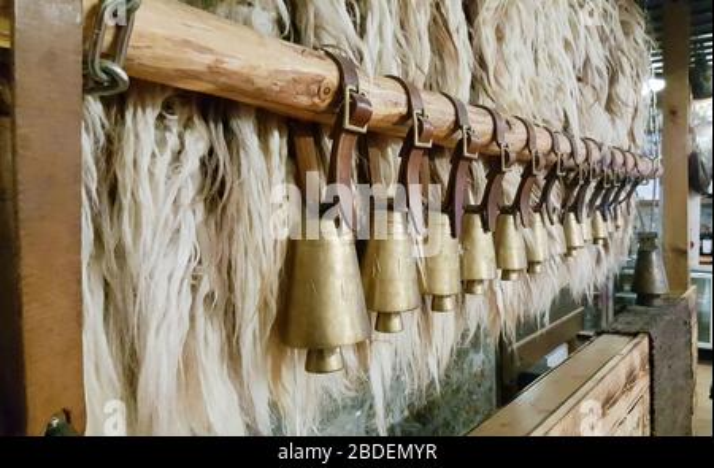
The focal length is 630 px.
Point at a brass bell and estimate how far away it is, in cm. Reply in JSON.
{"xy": [324, 299], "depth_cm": 62.1}
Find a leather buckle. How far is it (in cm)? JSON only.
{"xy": [348, 108], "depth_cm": 62.4}
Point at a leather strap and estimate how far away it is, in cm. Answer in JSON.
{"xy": [346, 132], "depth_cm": 63.5}
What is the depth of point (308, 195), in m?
0.661
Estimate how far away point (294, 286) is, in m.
0.635
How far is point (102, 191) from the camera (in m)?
0.552
